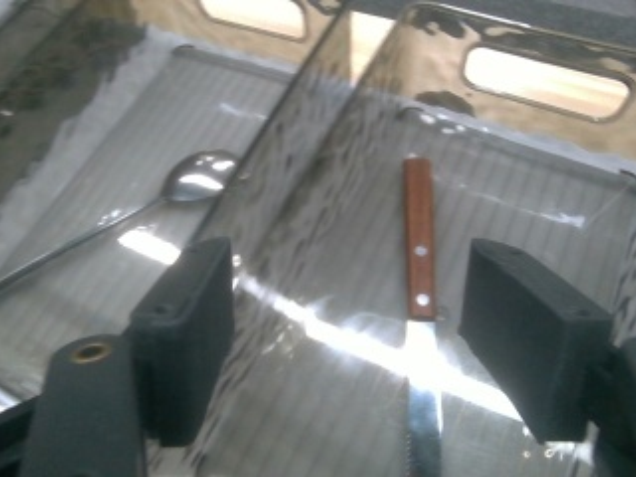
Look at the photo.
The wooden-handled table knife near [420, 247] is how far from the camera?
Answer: 23.1 cm
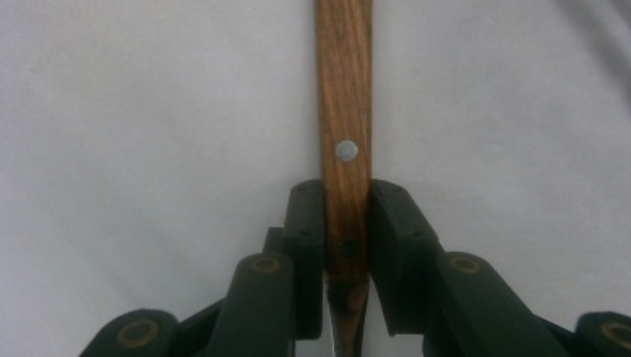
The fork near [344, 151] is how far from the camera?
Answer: 8.2 cm
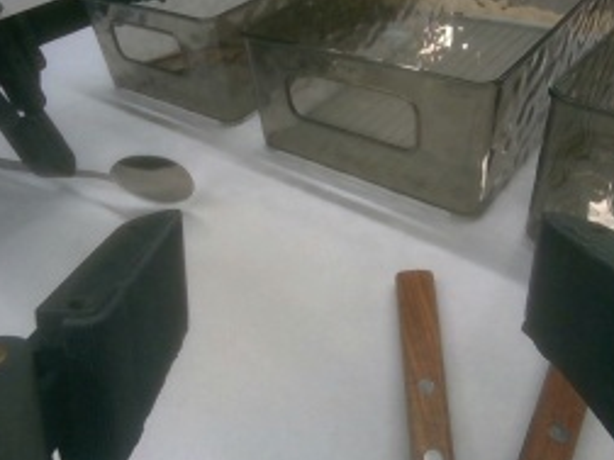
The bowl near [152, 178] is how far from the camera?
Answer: 29.3 cm
